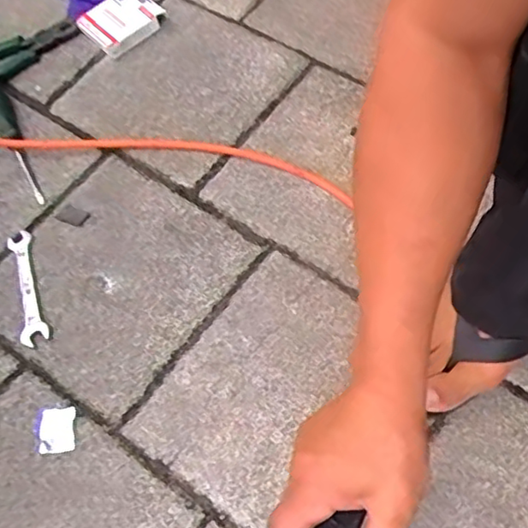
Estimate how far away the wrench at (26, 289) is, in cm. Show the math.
Opposite edges: (18, 231), (33, 348)
Actual size parallel to the image plane ≈ 12.9 cm
Apparent size = sqrt((33 - 18)^2 + (348 - 231)^2) = 118 px
Focal length ≈ 630 px
Depth = focal length * actual size / apparent size = 630 * 12.9 / 118 = 68.9 cm
